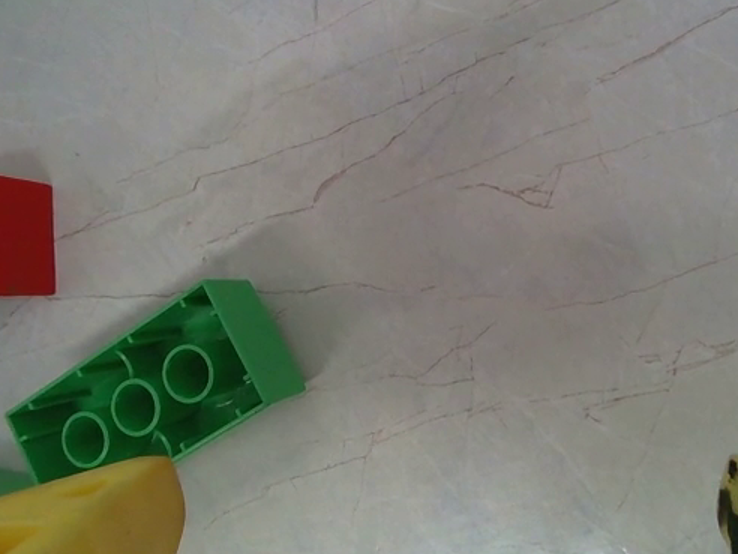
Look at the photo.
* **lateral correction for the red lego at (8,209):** left
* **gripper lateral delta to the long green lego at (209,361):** 53 millimetres left
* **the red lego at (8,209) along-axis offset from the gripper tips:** 75 millimetres
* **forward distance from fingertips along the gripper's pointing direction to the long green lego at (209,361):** 39 millimetres
